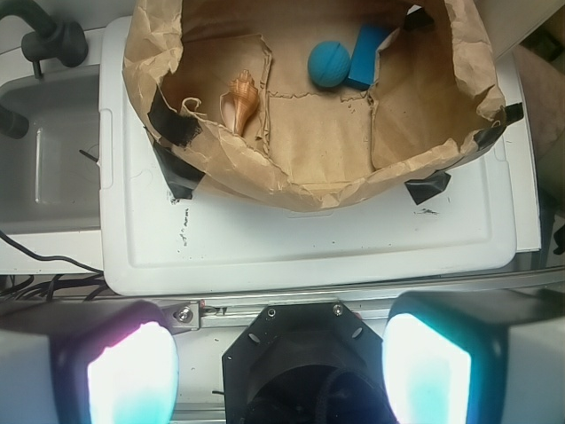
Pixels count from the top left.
[request] Taking 40 cm as the threshold, is the blue ball at [328, 64] beyond it from the camera?
1. No 2. Yes
[reply] 1
[request] Distance of the brown paper bag at [266, 181] from camera < 9.8 cm?
1. No 2. Yes
[reply] 1
[request] What is the distance between the camera and the white lid at [309, 247]?
1. 100 cm 2. 27 cm 3. 14 cm 4. 52 cm
[reply] 2
[request] Is the spot at [326, 32] more than 20 cm from where the picture was taken?
1. No 2. Yes
[reply] 2
[request] Tell me how far into the scene the spot at [51, 247] sits, measured from the camera.
1. 49 cm 2. 15 cm 3. 28 cm
[reply] 3
[request] Please report the distance between the lens and the spot at [187, 70].
1. 28 cm 2. 20 cm
[reply] 1
[request] Say the depth of the spot at [168, 17].
1. 88 cm 2. 19 cm 3. 191 cm 4. 40 cm
[reply] 2
